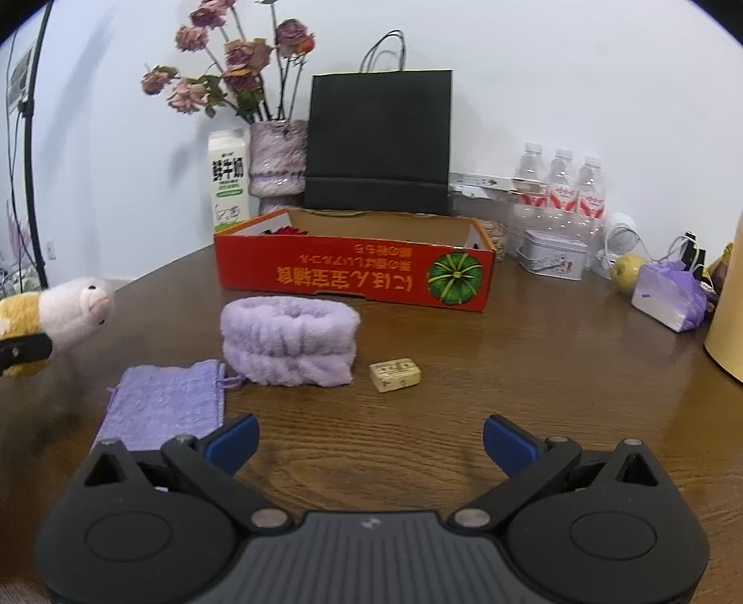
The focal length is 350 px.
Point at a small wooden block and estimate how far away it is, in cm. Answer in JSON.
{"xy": [394, 374], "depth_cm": 23.8}
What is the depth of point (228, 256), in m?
0.38
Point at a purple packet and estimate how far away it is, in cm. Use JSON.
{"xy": [668, 297], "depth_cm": 35.2}
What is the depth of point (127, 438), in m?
0.17
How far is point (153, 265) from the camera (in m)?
0.88
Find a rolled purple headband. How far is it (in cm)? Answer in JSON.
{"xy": [288, 341], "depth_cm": 21.2}
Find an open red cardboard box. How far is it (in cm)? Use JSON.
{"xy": [353, 274], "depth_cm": 36.8}
